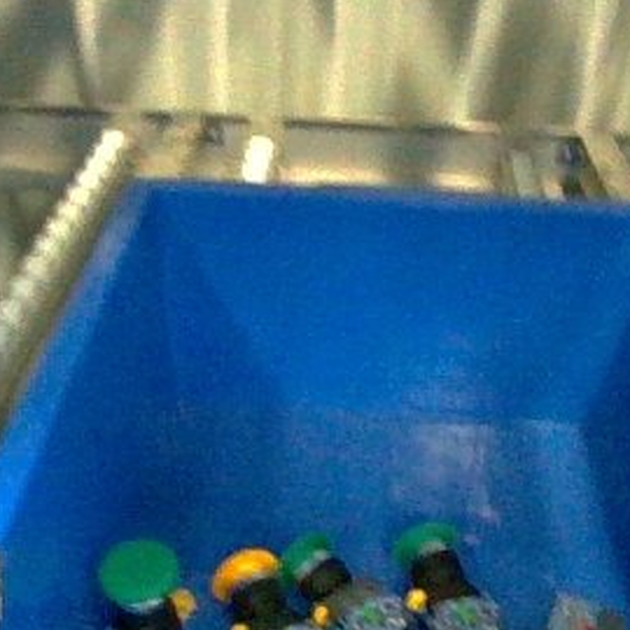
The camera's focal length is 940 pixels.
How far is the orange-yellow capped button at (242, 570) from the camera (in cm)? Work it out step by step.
Physical size ≈ 3.8 cm
Edges: (212, 588), (271, 554)
Apparent size = sqrt((271 - 212)^2 + (588 - 554)^2) = 68 px
Depth = focal length * physical size / apparent size = 940 * 3.8 / 68 = 52.5 cm
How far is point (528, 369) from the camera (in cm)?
66.3
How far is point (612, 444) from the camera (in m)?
0.644
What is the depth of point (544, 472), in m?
0.639
